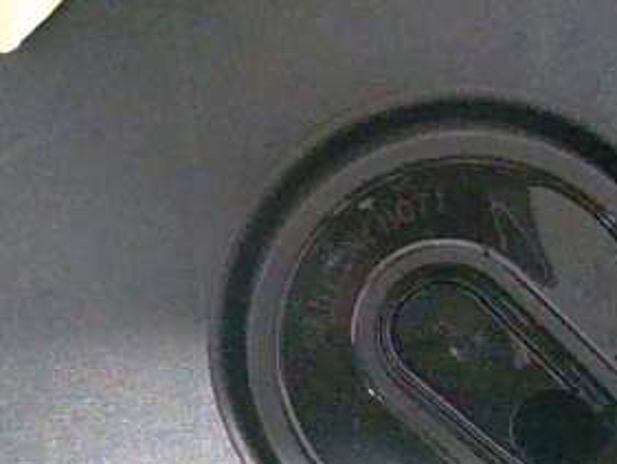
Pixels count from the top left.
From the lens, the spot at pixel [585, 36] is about 7 inches away.
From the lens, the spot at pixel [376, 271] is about 6 inches away.
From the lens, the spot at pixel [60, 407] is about 7 inches away.
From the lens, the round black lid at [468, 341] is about 6 inches away.
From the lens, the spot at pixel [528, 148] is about 5 inches away.
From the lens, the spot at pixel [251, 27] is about 7 inches away.
